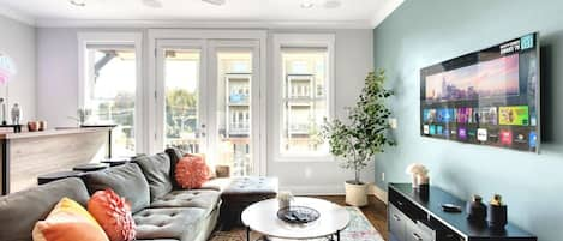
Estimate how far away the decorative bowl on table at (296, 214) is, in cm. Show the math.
Edges: (277, 214), (320, 214)
Actual size ~ 34.1 cm
Apparent size = 320 - 277 = 43 px
Focal length ~ 330 px
Depth = focal length * actual size / apparent size = 330 * 34.1 / 43 = 261.7 cm
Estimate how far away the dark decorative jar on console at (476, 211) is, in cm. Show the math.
Edges: (477, 194), (476, 224)
Actual size ~ 19.1 cm
Apparent size = sqrt((477 - 476)**2 + (224 - 194)**2) = 30 px
Depth = focal length * actual size / apparent size = 330 * 19.1 / 30 = 210.1 cm
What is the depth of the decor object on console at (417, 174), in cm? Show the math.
Edges: (410, 164), (419, 187)
Actual size ~ 21.9 cm
Apparent size = sqrt((419 - 410)**2 + (187 - 164)**2) = 25 px
Depth = focal length * actual size / apparent size = 330 * 21.9 / 25 = 289.1 cm
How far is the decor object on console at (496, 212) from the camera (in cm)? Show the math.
Edges: (497, 194), (497, 230)
Actual size ~ 22.0 cm
Apparent size = 230 - 194 = 36 px
Depth = focal length * actual size / apparent size = 330 * 22.0 / 36 = 201.7 cm
